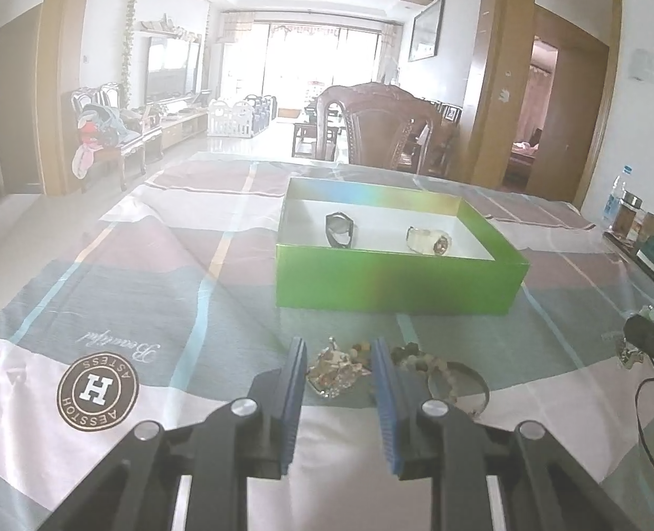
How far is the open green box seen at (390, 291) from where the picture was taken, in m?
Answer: 0.319 m.
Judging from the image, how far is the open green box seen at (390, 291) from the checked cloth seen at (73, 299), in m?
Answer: 0.349 m.
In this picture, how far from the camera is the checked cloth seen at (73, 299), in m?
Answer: 0.280 m.
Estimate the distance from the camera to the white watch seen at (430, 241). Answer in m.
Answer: 0.424 m.
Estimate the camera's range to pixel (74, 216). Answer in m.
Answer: 2.006 m.
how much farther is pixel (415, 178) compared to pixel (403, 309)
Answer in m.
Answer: 0.462 m.
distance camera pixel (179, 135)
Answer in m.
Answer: 3.792 m.
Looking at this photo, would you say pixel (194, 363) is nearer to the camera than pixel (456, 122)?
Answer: Yes.
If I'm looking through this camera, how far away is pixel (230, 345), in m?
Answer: 0.269 m.
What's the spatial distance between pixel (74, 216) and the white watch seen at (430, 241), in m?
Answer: 2.716 m.
